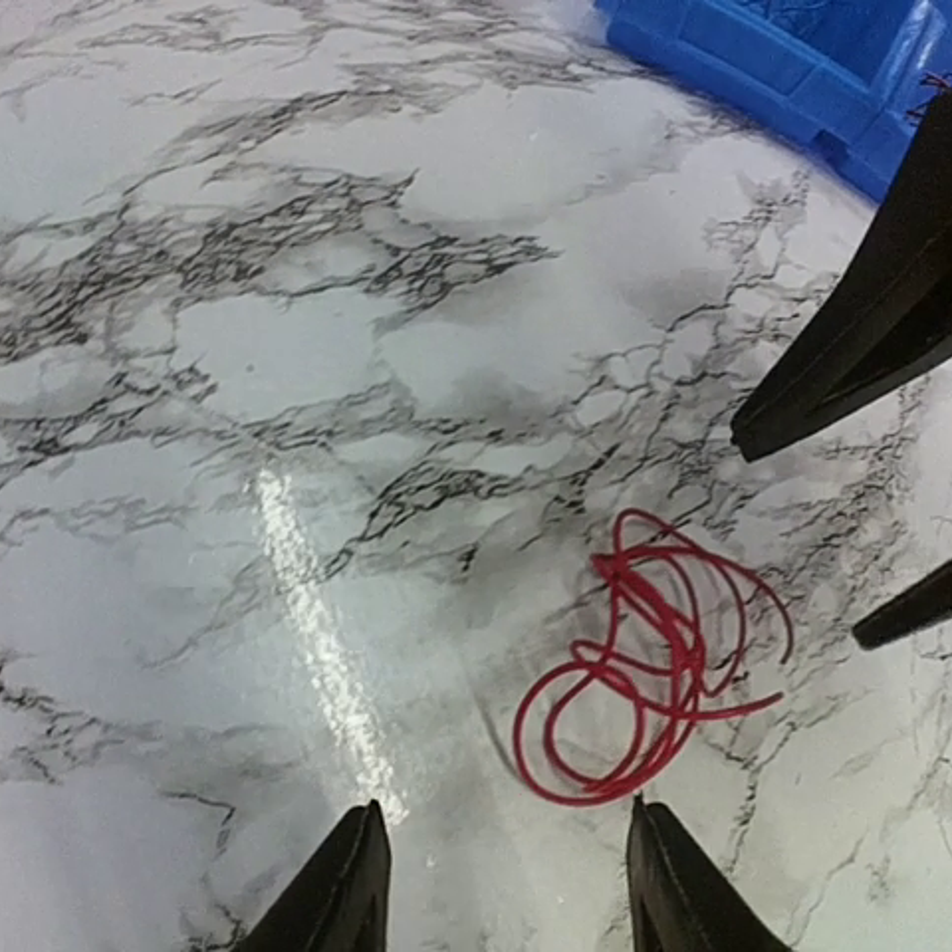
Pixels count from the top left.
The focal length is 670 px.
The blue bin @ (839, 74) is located 34.8 cm from the end effector's fingertips.
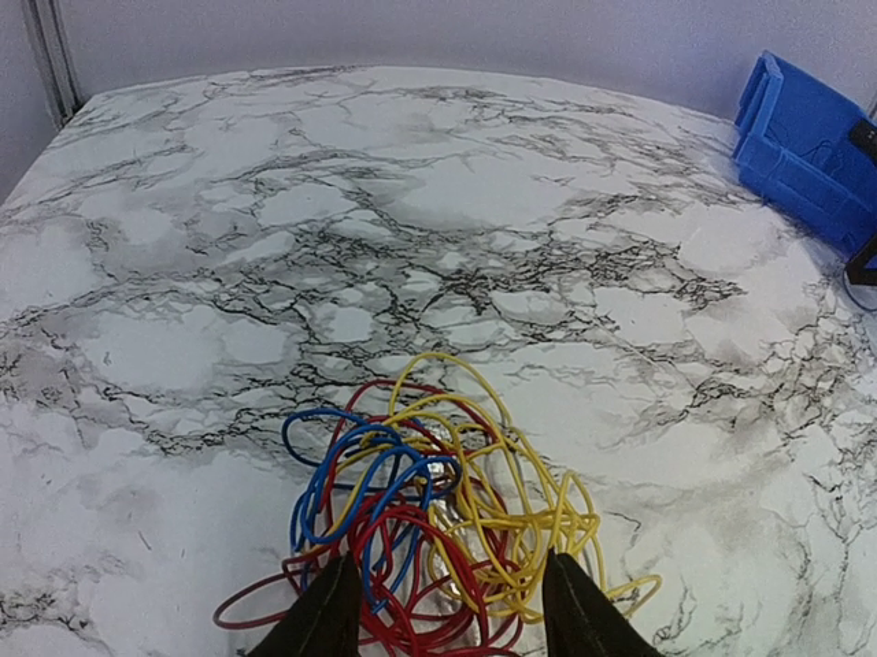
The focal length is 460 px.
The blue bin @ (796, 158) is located 44.1 cm from the end effector's fingertips.
